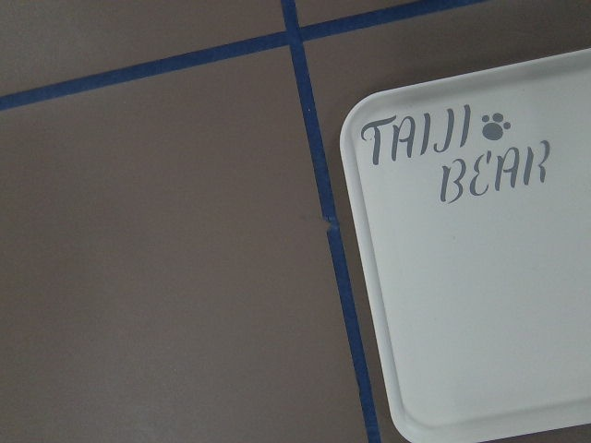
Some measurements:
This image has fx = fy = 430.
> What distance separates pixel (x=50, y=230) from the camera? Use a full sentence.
Pixel (x=50, y=230) is at a depth of 32.7 centimetres.
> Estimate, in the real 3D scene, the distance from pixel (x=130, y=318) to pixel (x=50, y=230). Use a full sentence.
Going straight from pixel (x=130, y=318) to pixel (x=50, y=230) covers 9.1 centimetres.
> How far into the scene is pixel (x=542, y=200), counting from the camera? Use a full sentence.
Seen from the camera, pixel (x=542, y=200) lies at a depth of 30.8 centimetres.
